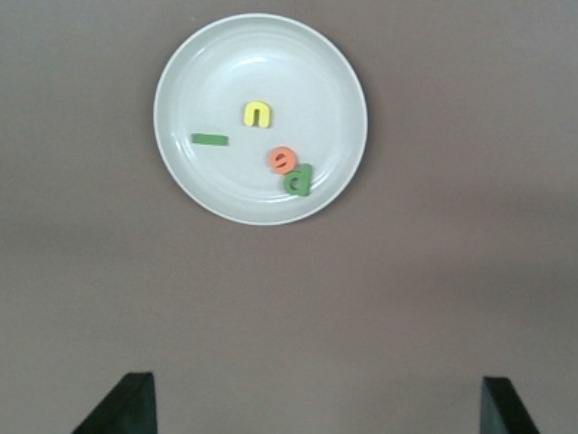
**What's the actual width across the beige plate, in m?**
0.200

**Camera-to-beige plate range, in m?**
0.519

